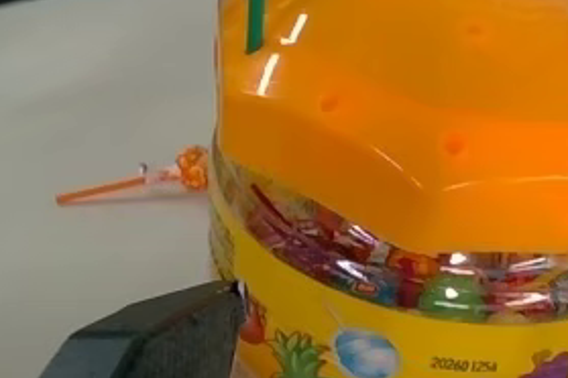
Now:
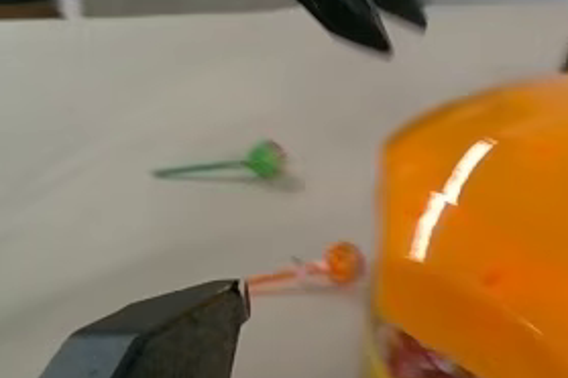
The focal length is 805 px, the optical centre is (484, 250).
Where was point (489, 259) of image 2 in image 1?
[327, 86]
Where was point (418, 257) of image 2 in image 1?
[258, 92]
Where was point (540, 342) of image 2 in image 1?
[379, 160]
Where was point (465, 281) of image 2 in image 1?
[305, 108]
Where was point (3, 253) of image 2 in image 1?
out of view
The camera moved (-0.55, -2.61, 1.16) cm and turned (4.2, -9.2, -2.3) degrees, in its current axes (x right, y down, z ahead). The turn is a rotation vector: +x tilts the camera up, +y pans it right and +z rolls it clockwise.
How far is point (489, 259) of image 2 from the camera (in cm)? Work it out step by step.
Match in image 1: (327, 86)
Lens distortion: small
With the camera's turn undone = (327, 86) rotated by (-4.2, 9.2, 2.3) degrees = (465, 146)
Disparity in y = 146 - 259 = -113 px
Pixels from centre = 146 - 250 = -104 px
Depth = (focal length · move down - pixels from centre · move ahead) / disparity = (805 · (-2.61) - (-104) · 1.16) / (-113) = (-2101.05 - (-120.64)) / (-113) = -1980.41 / (-113) = 17.5 cm
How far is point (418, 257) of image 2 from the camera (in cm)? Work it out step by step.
Match in image 1: (258, 92)
Lens distortion: small
With the camera's turn undone = (258, 92) rotated by (-4.2, 9.2, 2.3) degrees = (399, 150)
Disparity in y = 150 - 257 = -107 px
Pixels from centre = 150 - 250 = -100 px
Depth = (focal length · move down - pixels from centre · move ahead) / disparity = (805 · (-2.61) - (-100) · 1.16) / (-107) = (-2101.05 - (-116)) / (-107) = -1985.05 / (-107) = 18.6 cm
